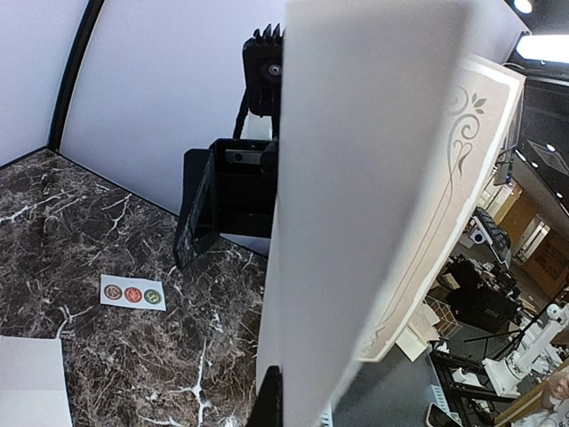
| the surface at (x=84, y=191) camera range (cm) | 61.0 |
| closer to viewer the surface at (x=139, y=297) vs the surface at (x=471, y=319) | surface at (x=139, y=297) |
| excess range of the surface at (x=431, y=368) relative to the surface at (x=28, y=239) (cm) | 26.2 |
